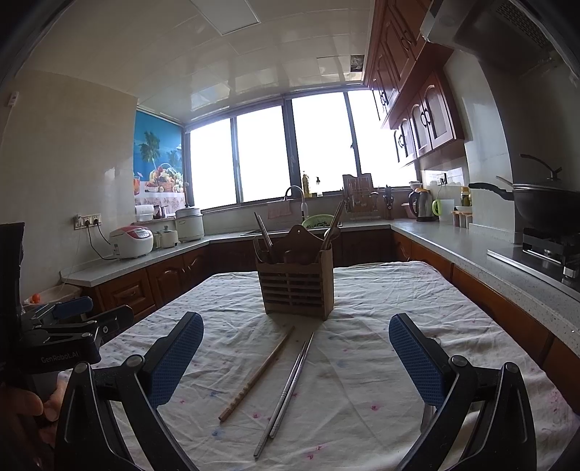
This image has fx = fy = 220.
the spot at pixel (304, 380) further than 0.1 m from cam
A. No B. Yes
B

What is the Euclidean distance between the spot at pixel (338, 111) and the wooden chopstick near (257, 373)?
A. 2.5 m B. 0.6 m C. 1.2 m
A

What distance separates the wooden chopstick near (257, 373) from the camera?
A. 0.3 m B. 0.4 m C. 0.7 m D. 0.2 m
A

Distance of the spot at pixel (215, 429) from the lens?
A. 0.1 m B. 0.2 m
B

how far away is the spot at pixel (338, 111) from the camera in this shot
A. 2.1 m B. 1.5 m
A

